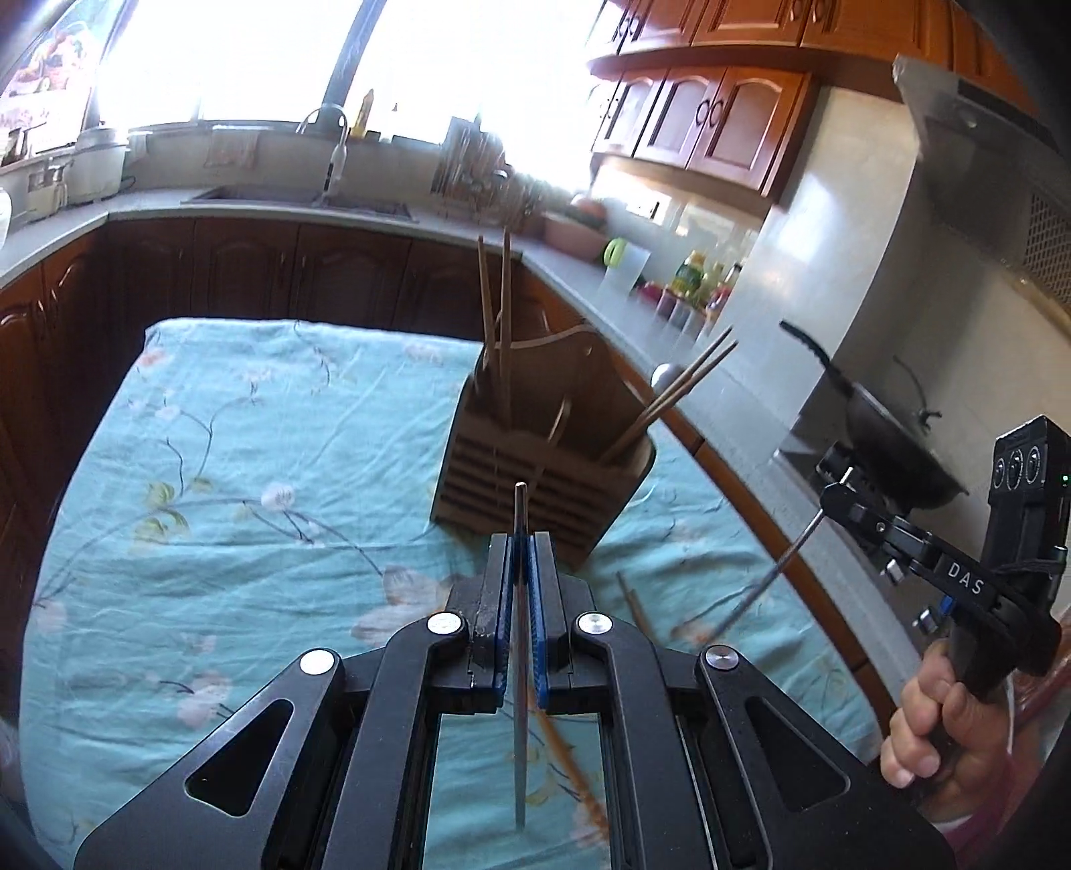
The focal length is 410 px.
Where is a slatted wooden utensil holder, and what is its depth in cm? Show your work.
Location: (555, 454)
Endpoints: (458, 406), (649, 470)
Size in the image = sqrt((649 - 458)**2 + (470 - 406)**2) = 201 px
Real size ~ 14.5 cm
Distance = focal length * real size / size in the image = 410 * 14.5 / 201 = 29.6 cm
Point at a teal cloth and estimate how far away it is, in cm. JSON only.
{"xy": [247, 502], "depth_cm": 28.6}
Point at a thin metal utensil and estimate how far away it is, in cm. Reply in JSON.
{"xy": [522, 487], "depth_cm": 13.9}
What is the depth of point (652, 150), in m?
1.070
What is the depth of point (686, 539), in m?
0.442
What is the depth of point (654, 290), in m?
1.365
